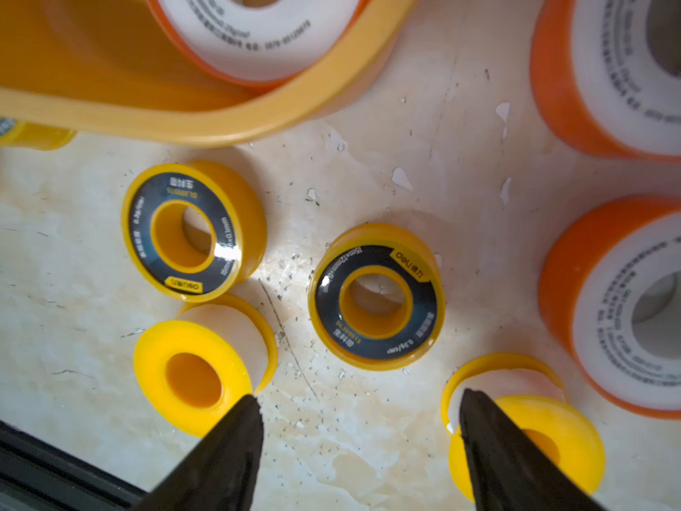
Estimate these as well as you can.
the black-and-yellow roll at (x=194, y=275) width, estimated - 0.058 meters
depth at the black-and-yellow roll at (x=194, y=275) - 0.122 meters
